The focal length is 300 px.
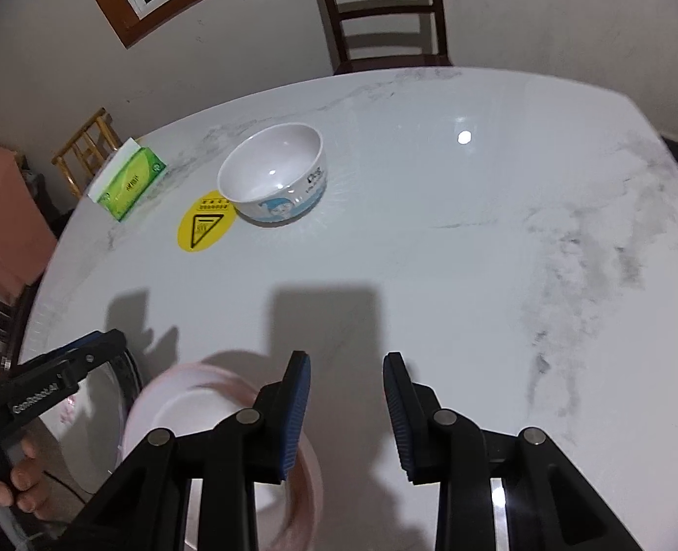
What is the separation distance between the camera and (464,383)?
19.5 centimetres

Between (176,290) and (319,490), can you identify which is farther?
(176,290)

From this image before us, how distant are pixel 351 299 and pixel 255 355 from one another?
0.097m

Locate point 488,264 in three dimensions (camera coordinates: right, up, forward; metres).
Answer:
(0.125, 0.009, 0.232)

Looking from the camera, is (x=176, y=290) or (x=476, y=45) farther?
(x=476, y=45)

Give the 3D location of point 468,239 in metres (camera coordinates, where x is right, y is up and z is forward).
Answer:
(0.114, 0.032, 0.247)

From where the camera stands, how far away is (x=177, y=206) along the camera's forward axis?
38.7 centimetres

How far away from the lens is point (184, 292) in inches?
11.98

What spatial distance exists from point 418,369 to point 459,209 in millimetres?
153

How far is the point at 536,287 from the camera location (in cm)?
21.0

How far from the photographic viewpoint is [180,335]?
0.280 meters

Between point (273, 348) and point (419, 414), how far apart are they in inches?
7.41

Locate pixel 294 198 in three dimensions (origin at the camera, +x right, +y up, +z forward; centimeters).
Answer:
(-4.0, 6.8, 26.0)

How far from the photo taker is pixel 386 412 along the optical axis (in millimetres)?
201

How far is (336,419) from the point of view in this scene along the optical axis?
207 mm

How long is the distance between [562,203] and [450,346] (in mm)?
192

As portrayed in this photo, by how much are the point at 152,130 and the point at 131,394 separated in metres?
1.430

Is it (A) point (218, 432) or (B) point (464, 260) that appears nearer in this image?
(A) point (218, 432)

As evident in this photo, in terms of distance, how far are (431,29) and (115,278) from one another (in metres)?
1.117

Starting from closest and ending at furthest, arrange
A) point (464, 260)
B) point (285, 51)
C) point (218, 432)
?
point (218, 432), point (464, 260), point (285, 51)

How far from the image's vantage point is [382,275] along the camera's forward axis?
25.3 centimetres

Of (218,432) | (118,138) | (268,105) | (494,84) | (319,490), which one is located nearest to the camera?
(218,432)

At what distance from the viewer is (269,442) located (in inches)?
2.70
